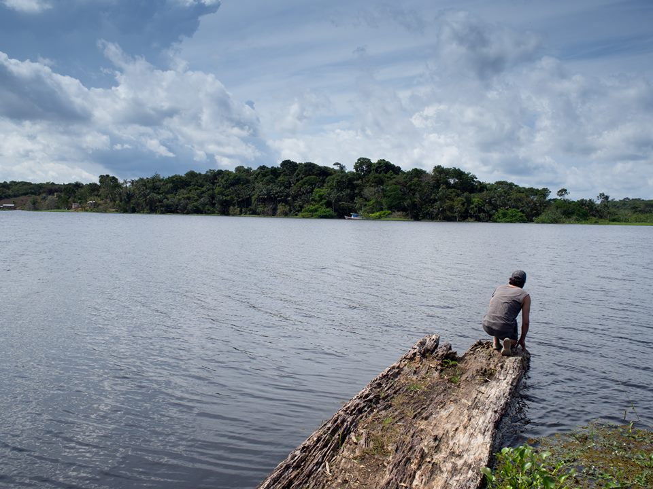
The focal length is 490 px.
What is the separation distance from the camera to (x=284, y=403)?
9945 mm

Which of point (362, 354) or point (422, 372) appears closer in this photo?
point (422, 372)

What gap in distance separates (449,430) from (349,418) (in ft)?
4.75

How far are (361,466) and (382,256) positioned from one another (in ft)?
117

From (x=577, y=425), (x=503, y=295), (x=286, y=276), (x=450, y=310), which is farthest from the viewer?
(x=286, y=276)

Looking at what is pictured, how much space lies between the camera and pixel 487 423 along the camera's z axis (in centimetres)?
718

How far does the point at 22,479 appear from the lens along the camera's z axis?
6934mm

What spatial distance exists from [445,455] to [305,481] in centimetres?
185

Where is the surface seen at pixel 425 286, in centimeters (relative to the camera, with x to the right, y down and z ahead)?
(526, 222, 2581)

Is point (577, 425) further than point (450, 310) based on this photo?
No

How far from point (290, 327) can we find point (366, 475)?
10.6 meters

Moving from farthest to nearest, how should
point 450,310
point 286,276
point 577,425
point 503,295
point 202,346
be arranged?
point 286,276 > point 450,310 > point 202,346 > point 503,295 > point 577,425

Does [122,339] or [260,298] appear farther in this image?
[260,298]

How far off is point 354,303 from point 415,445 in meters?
14.5

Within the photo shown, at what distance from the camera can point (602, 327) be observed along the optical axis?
17391mm

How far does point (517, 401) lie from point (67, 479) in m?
8.49

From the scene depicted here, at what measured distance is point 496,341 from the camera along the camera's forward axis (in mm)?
11195

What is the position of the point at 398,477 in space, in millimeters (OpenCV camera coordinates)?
(857, 2789, 5801)

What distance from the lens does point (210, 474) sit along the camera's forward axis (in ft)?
23.9

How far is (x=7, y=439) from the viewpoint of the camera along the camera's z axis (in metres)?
8.00

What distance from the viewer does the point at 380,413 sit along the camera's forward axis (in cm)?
761

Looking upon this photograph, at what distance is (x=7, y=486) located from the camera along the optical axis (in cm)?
673

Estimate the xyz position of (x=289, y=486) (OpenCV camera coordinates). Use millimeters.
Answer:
(-443, 2897, 5805)
